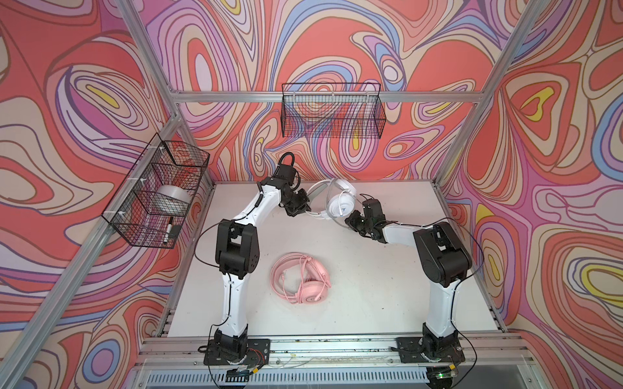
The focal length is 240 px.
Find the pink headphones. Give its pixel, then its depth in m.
(315, 286), 0.794 m
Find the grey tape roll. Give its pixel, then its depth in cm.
(179, 194), 75.1 cm
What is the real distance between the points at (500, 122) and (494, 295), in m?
0.64
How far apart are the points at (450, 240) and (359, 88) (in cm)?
67.6
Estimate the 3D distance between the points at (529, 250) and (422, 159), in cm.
60.4
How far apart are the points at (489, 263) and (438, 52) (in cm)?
80.5
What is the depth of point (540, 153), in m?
0.70
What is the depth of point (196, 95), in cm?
91.3
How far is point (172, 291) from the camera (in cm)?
91.8
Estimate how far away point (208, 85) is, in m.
0.91
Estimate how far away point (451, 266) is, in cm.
53.9
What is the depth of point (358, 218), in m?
0.94
